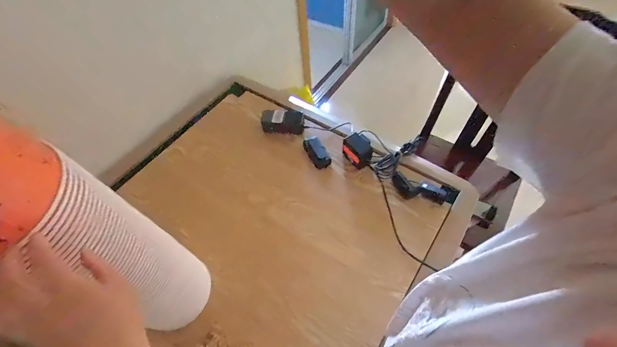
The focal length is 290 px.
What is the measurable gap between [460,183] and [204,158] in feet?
2.507

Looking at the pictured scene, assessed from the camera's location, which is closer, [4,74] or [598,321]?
[598,321]

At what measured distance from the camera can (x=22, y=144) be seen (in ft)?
0.912

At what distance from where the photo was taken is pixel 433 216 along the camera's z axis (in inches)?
29.07

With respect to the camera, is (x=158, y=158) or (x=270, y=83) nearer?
(x=158, y=158)

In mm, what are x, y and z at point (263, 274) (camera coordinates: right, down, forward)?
(-109, 244, 696)

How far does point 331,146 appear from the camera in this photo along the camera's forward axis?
33.34 inches

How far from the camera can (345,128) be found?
0.899 metres

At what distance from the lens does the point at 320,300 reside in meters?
0.651

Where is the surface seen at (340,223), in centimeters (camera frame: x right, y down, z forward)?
(8.3, 13.1, 75.3)

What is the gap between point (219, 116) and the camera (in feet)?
3.212

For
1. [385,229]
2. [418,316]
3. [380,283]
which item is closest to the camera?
[418,316]

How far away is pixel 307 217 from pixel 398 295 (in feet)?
0.919

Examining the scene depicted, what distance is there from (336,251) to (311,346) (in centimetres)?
20.8

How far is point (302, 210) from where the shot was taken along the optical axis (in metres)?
0.764

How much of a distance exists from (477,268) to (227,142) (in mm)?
792

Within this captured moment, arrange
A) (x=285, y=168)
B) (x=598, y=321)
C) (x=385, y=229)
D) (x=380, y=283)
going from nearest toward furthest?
1. (x=598, y=321)
2. (x=380, y=283)
3. (x=385, y=229)
4. (x=285, y=168)

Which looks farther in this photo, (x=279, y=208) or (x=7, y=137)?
(x=279, y=208)

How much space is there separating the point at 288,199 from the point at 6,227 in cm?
57.5

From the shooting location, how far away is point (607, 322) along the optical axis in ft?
0.594

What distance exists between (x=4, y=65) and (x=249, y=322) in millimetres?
830

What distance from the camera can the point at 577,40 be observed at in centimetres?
19.8

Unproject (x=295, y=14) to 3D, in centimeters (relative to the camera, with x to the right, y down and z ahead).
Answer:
(-6.2, -76.9, 140.7)
